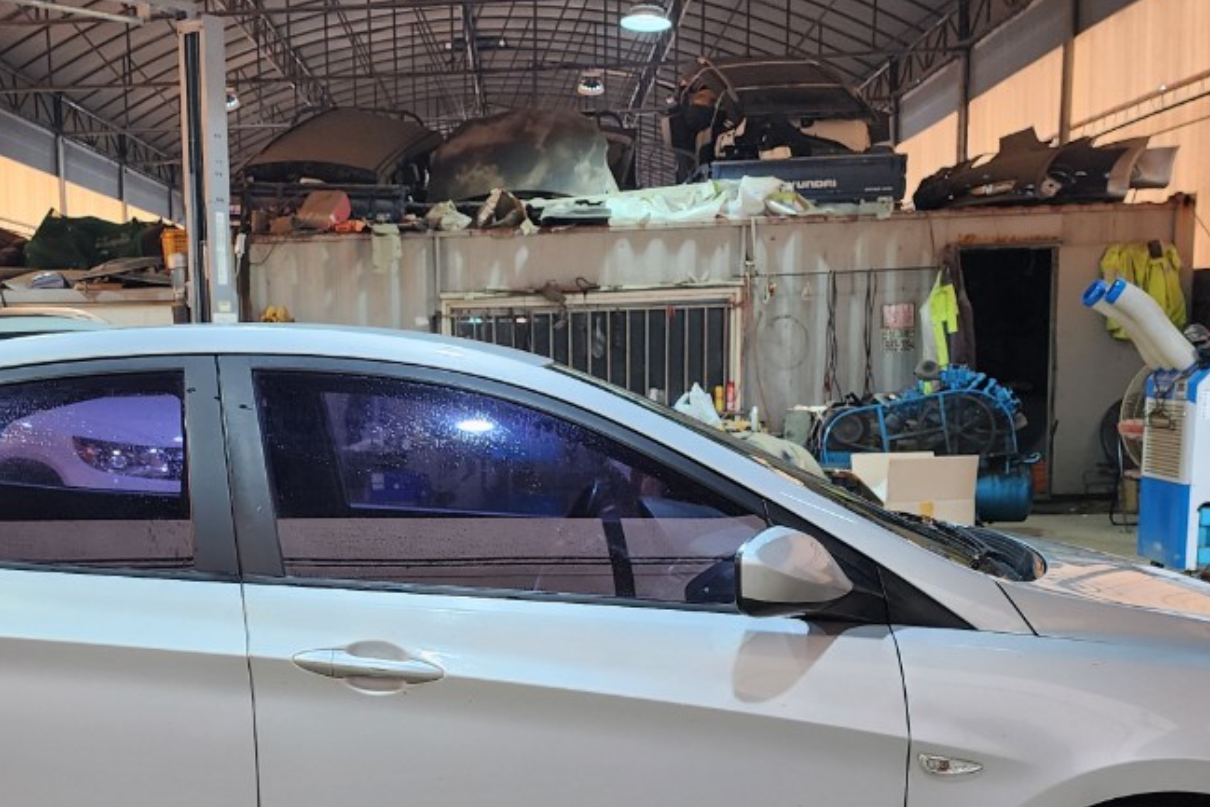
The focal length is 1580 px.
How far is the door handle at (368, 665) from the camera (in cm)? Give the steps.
Edge pixels: (293, 658), (443, 674)
Physical size ≈ 24.8 cm
Apparent size = √((443 − 293)² + (674 − 658)²) = 151 px
Distance from the camera = focal length × physical size / apparent size = 1580 × 24.8 / 151 = 259.5 cm
